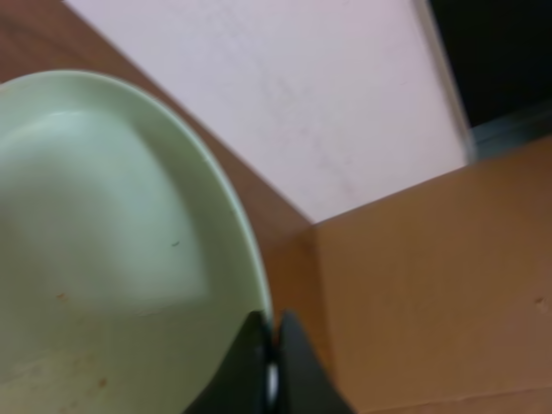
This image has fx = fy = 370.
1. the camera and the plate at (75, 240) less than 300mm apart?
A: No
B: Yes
B: Yes
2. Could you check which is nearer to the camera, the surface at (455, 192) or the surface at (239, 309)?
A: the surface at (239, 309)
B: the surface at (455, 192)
A: the surface at (239, 309)
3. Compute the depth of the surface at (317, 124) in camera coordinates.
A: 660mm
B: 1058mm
A: 660mm
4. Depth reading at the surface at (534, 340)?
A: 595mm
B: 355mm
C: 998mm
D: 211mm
A: 595mm
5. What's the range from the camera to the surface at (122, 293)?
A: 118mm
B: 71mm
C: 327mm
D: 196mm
A: 118mm
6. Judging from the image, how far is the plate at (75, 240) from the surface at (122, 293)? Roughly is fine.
24mm
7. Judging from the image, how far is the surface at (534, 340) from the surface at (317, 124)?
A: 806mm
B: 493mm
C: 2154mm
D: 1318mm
B: 493mm
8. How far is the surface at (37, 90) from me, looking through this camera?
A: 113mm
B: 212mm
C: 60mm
A: 113mm
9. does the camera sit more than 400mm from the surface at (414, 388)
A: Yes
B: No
A: Yes
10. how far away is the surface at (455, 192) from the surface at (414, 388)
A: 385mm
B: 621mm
A: 385mm
